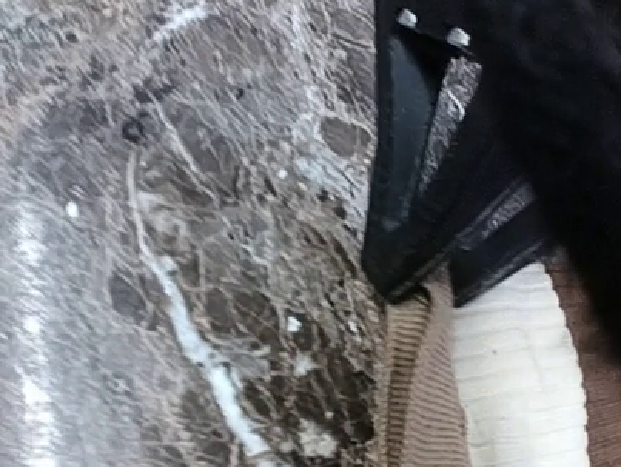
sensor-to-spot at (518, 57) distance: 82 millimeters
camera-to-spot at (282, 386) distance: 130 millimeters
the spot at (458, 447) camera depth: 125 millimeters
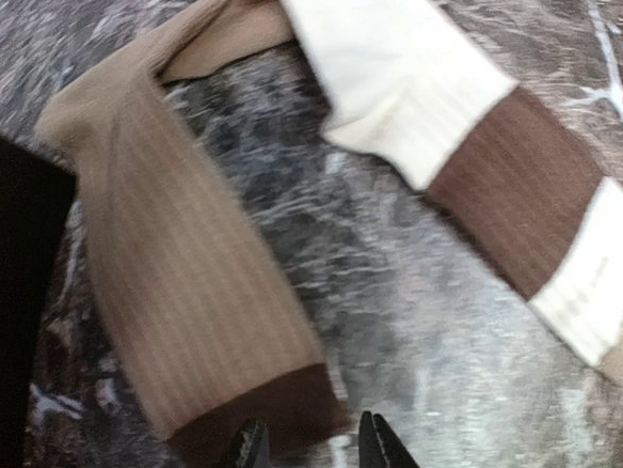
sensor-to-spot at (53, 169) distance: 125 millimeters
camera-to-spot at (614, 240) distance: 130 millimeters
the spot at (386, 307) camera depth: 131 millimeters
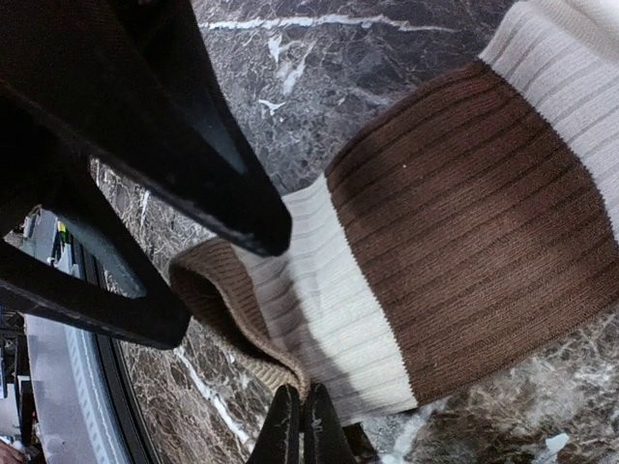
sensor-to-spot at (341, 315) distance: 91 millimeters
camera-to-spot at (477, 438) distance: 66 millimeters
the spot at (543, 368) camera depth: 60 millimeters
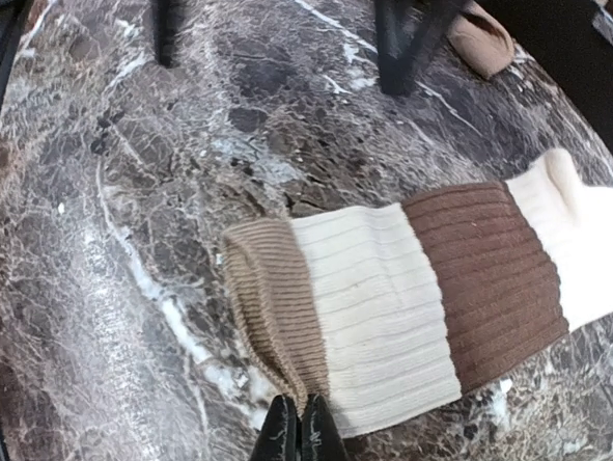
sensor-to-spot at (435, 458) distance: 96 millimeters
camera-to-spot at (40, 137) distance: 134 millimeters
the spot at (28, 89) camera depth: 148 millimeters
